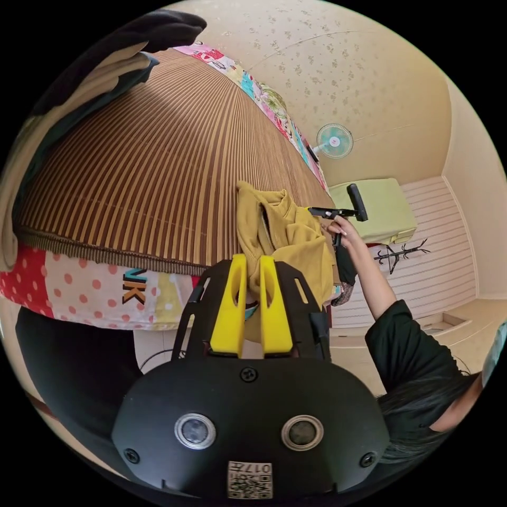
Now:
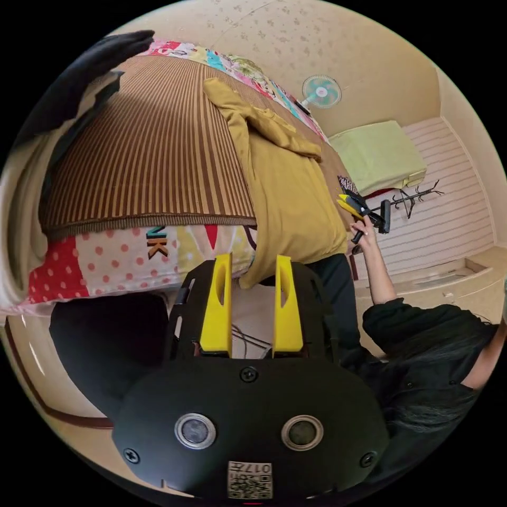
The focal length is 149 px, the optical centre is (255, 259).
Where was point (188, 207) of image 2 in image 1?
[177, 252]
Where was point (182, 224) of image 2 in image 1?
[167, 271]
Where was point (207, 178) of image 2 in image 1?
[206, 219]
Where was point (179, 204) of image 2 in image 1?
[167, 246]
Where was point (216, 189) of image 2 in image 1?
[213, 235]
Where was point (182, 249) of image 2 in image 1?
[162, 298]
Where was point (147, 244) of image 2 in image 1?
[123, 286]
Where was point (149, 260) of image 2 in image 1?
[122, 304]
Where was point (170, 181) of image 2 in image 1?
[164, 214]
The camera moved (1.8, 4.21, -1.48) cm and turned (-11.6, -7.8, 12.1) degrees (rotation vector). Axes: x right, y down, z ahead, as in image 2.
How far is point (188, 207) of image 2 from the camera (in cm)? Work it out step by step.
Same point in image 1: (177, 252)
Lens distortion: too large to triangulate
Depth ~ 16.7 cm
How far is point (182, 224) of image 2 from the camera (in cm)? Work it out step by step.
Same point in image 1: (167, 271)
Lens distortion: too large to triangulate
Depth ~ 16.3 cm
